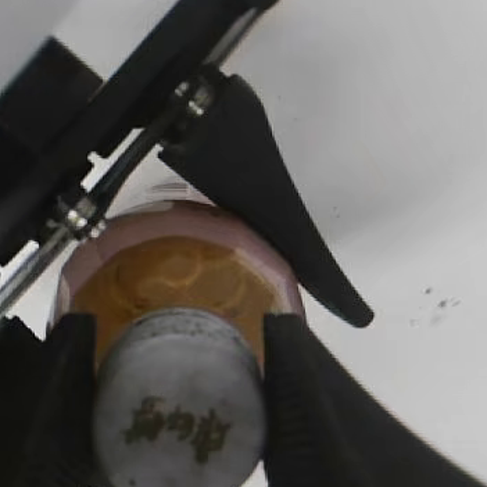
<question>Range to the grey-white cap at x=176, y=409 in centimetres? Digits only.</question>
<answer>11</answer>
